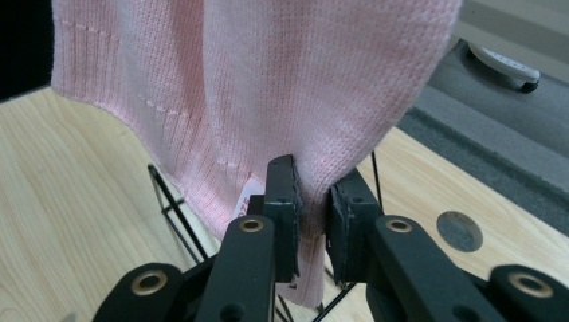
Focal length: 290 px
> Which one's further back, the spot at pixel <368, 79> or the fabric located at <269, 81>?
the fabric located at <269, 81>
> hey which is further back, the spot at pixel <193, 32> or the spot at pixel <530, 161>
the spot at pixel <530, 161>
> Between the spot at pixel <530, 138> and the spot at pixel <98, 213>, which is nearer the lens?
the spot at pixel <98, 213>
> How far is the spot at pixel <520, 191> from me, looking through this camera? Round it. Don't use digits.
forty-two inches
